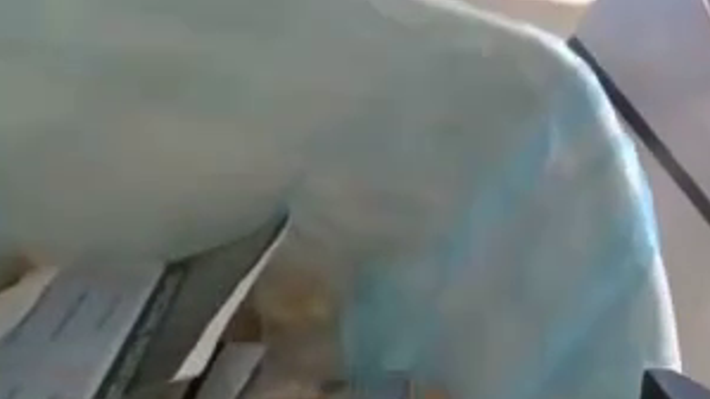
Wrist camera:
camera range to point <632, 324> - 0.225 m
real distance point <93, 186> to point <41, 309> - 0.053 m
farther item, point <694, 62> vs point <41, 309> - point <694, 62>
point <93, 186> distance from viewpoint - 0.308 m
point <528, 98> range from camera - 0.278 m
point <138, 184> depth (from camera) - 0.309 m
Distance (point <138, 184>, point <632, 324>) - 0.191 m
